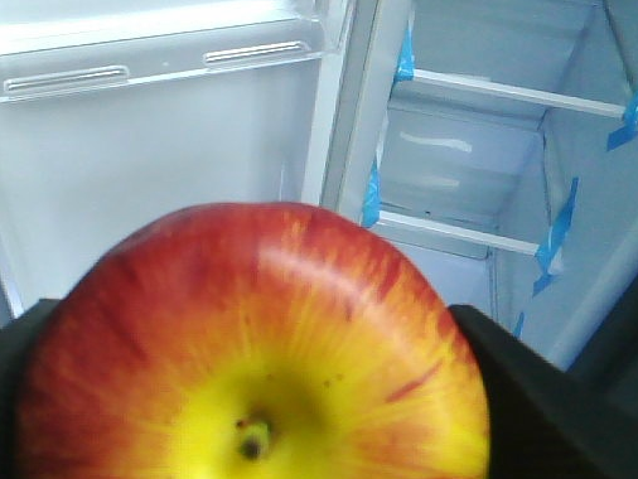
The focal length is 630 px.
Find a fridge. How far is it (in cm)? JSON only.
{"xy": [435, 76], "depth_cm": 76.1}
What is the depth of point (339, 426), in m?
0.114
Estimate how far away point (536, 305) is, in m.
0.929
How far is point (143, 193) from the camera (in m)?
0.583
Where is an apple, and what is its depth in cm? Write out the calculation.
Position in the image: (254, 357)
Edges: (29, 358), (473, 358)
Apparent span = 473 - 29 = 444 px
Real span ≈ 6.6 cm
Depth = focal length × real span / apparent span = 630 × 6.6 / 444 = 9.4 cm
